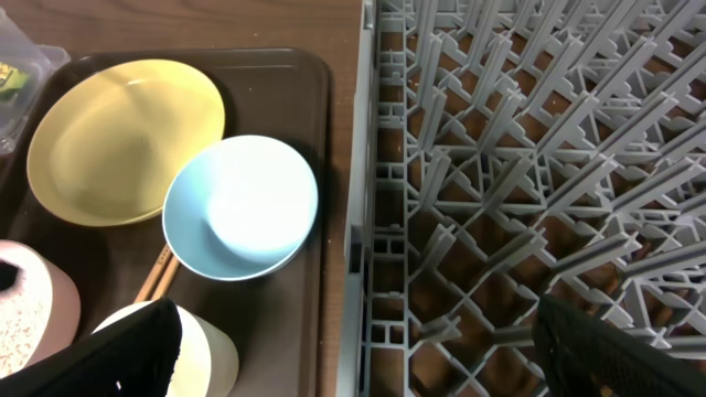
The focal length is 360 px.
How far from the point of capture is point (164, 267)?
295 mm

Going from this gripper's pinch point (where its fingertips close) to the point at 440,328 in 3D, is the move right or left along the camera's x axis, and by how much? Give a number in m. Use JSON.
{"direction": "right", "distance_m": 0.065}

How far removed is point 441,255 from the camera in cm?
23.9

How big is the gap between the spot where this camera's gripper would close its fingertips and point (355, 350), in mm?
96

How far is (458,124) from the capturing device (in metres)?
0.326

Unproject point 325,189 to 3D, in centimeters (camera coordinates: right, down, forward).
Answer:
(-2.1, -0.7, 32.6)

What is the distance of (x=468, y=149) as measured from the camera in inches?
12.58

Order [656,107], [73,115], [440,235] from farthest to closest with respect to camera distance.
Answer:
[73,115], [656,107], [440,235]

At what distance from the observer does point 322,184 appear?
327 mm

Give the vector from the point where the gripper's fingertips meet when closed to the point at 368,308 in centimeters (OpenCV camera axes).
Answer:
(1.5, 4.9, 17.4)

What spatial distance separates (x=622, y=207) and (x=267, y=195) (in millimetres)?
294

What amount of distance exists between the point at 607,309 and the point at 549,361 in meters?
0.227

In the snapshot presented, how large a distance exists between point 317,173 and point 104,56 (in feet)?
0.926

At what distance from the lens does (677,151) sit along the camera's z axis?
12.04 inches

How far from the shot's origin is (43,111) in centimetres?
36.6

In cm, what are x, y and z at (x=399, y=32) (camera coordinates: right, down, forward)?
(5.6, -18.3, 39.7)

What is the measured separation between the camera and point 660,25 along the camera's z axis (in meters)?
0.320

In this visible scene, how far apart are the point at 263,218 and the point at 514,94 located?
0.720ft

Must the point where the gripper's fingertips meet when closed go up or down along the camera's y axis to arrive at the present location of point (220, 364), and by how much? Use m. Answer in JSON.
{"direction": "down", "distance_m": 0.066}

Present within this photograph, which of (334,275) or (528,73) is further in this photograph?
(528,73)

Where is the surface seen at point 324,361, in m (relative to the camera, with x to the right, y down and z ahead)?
(-0.018, 0.122, 0.265)

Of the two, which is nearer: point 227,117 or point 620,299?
point 620,299

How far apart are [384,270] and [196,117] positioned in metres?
0.239

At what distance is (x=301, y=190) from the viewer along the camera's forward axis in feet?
0.981

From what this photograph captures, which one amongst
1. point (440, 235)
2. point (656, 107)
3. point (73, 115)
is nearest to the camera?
point (440, 235)

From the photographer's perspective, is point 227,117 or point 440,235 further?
point 227,117

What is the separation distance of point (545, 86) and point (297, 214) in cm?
24.6
